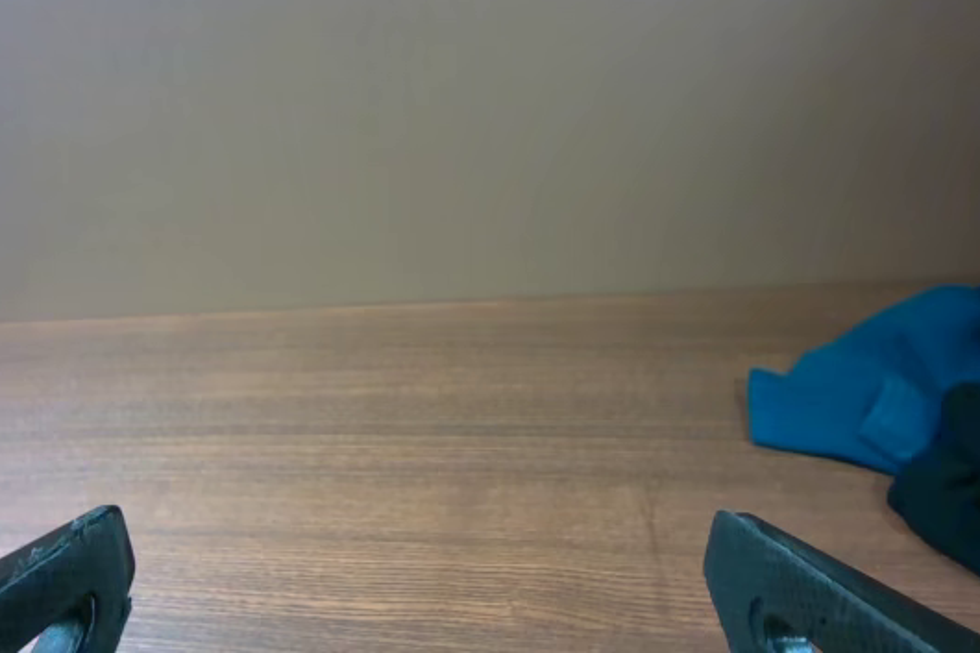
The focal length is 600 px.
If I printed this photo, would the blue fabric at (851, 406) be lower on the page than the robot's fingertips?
No

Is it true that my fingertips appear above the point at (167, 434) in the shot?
No

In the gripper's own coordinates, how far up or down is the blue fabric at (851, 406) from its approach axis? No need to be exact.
Down by 6 inches

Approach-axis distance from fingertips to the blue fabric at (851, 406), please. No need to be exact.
10 inches

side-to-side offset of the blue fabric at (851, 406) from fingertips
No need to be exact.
Right by 11 inches

